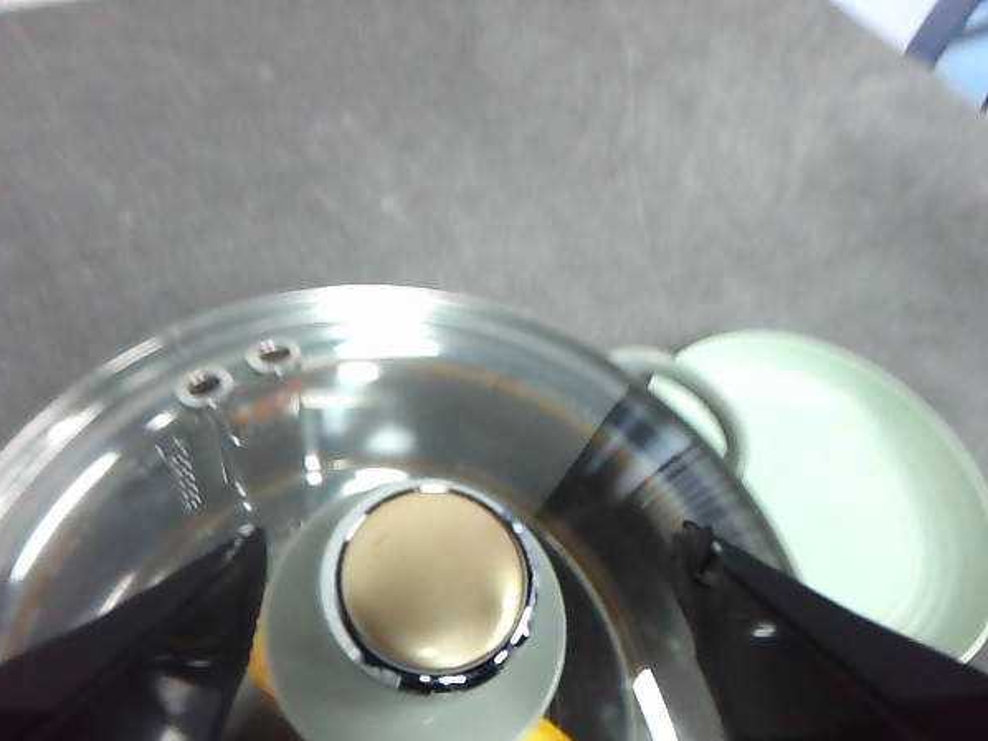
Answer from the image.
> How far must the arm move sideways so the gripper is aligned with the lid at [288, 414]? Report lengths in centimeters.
left: 6.5 centimeters
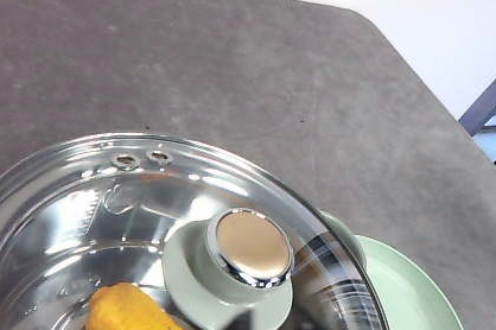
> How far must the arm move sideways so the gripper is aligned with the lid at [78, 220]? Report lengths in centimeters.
left: 11.7 centimeters
